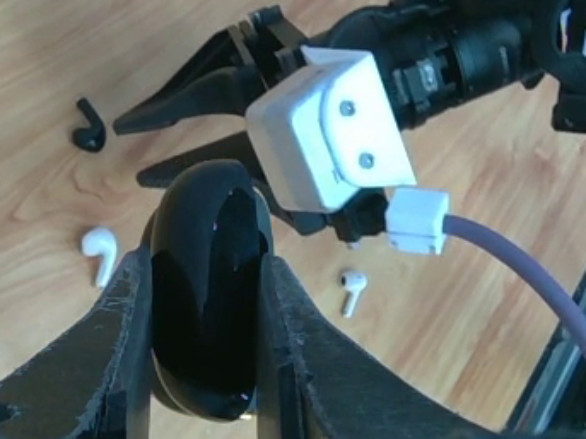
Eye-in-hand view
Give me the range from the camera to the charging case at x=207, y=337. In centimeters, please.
13.7 cm
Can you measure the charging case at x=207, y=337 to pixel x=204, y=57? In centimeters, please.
26.5 cm
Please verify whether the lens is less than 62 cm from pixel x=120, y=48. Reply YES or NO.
YES
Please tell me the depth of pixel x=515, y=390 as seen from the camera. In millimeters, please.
655 mm
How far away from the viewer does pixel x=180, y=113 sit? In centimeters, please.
34.4 cm
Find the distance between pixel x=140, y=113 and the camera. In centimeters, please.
36.5 cm
